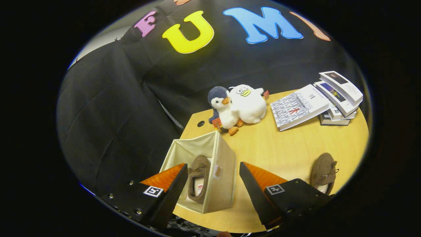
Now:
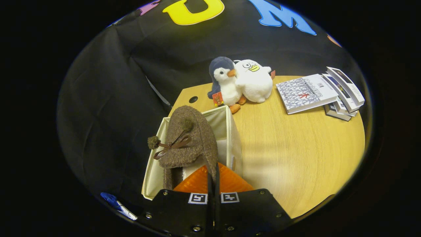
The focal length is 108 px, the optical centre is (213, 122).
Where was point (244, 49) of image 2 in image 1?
[239, 73]
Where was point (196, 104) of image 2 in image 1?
[203, 128]
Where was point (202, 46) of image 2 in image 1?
[203, 75]
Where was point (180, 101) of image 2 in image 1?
[190, 125]
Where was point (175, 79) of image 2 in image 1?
[185, 104]
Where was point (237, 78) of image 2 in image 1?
[232, 104]
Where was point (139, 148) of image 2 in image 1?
[154, 165]
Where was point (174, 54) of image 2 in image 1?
[181, 82]
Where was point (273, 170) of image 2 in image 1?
hidden
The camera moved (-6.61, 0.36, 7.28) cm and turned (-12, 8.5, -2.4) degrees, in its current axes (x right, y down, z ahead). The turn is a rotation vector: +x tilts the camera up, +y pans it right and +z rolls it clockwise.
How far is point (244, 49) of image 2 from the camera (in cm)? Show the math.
Match in image 1: (239, 73)
Lens distortion: too large to triangulate
Estimated depth ~ 39.3 cm
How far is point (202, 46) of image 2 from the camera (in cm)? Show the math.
Match in image 1: (203, 75)
Lens distortion: too large to triangulate
Estimated depth ~ 42.6 cm
